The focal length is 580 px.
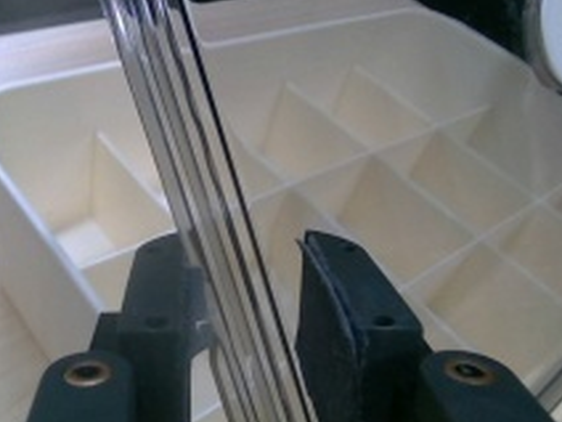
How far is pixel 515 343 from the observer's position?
10.29 inches

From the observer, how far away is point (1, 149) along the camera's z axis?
0.658 feet

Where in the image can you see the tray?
(30,192)

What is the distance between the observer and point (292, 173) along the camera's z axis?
1.041ft

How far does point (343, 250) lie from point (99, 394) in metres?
0.051

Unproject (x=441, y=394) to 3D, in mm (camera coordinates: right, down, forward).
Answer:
(18, 21, 69)

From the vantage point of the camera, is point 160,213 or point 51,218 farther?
point 51,218

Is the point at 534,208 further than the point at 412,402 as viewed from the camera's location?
Yes

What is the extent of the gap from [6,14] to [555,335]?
166.2cm

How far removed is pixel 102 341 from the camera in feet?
0.253

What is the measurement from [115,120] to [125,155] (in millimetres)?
20

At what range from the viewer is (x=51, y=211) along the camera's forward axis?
0.238 metres

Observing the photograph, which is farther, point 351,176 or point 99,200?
point 351,176

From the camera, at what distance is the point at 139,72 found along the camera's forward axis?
7.9cm

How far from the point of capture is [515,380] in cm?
7.3

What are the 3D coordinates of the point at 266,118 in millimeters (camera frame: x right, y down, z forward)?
(-9, -50, 317)

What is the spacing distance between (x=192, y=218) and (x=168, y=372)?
0.074 ft

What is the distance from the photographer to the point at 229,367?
87mm
